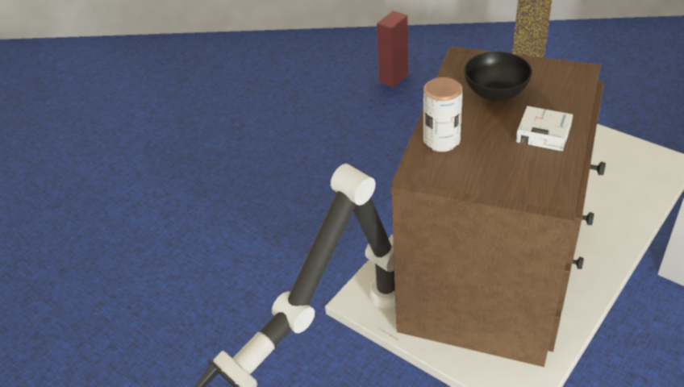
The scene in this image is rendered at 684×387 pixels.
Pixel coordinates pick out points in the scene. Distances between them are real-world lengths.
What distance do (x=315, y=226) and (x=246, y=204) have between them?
0.310 metres

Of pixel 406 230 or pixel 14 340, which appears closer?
pixel 406 230

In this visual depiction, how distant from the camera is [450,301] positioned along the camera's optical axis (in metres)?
1.447

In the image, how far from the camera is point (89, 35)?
155.64 inches

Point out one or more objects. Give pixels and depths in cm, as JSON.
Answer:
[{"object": "can", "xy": [442, 114], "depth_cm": 128.2}]

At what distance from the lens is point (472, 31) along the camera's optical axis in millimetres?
3716

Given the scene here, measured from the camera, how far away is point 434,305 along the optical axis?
1.473 meters

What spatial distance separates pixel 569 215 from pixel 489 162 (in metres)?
0.178

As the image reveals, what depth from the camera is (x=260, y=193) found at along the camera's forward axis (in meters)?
2.975

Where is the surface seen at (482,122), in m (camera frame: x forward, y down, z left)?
(1.399, -0.134, -0.264)

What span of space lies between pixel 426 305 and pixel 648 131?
1999 mm

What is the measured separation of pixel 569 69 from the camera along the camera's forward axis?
1499mm

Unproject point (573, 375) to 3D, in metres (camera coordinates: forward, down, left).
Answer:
(2.286, 0.558, -0.708)

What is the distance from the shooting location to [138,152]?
3218mm

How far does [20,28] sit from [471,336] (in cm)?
334.0

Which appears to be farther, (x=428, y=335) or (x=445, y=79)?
(x=428, y=335)

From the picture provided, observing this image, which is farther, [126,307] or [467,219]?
[126,307]

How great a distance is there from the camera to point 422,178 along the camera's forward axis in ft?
4.264
